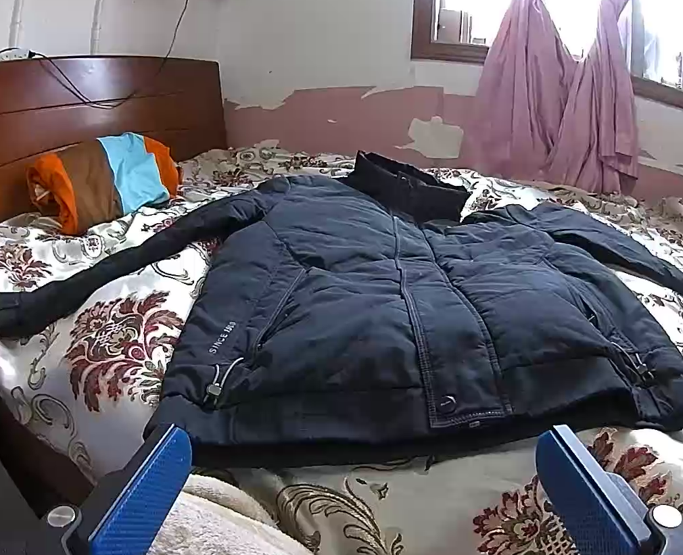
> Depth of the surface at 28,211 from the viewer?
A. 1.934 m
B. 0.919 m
B. 0.919 m
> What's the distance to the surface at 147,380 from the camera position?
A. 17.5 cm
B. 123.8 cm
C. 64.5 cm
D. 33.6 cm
D. 33.6 cm
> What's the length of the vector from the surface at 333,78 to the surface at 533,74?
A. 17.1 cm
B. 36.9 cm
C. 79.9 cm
C. 79.9 cm
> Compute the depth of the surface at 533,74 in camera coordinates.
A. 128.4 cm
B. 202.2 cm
A. 128.4 cm
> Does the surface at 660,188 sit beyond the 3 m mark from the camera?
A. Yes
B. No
B. No
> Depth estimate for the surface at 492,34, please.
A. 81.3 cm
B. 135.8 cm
B. 135.8 cm
